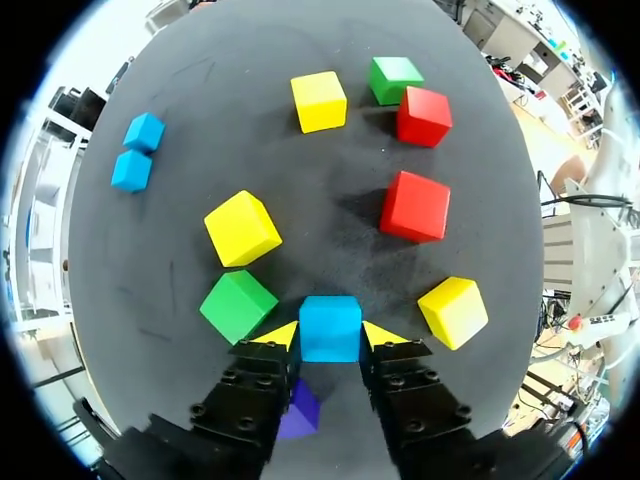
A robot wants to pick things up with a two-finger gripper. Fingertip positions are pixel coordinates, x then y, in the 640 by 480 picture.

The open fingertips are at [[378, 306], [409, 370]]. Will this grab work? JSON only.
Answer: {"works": false, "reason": "misses"}

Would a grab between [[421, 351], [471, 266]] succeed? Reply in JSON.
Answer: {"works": true}

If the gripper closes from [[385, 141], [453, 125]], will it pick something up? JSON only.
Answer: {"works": true}

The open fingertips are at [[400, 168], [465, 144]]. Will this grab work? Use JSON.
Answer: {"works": false, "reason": "slips"}

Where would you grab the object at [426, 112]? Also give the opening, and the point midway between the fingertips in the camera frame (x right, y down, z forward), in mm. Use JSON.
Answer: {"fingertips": [[374, 135], [452, 117]], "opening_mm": 74, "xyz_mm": [63, -86, 123]}

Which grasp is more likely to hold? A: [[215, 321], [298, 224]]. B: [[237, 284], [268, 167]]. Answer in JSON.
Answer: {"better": "A", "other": "finger_hits_object"}

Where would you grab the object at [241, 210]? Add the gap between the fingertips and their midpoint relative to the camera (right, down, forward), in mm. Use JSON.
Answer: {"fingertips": [[201, 226], [309, 305]], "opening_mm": 89, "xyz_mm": [-49, 12, 121]}

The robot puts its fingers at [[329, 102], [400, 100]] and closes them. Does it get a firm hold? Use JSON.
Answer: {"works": false, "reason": "finger_hits_object"}

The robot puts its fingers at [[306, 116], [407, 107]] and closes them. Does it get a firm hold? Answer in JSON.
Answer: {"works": false, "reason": "finger_hits_object"}

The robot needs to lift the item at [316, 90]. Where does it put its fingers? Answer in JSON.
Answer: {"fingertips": [[283, 117], [355, 103]]}

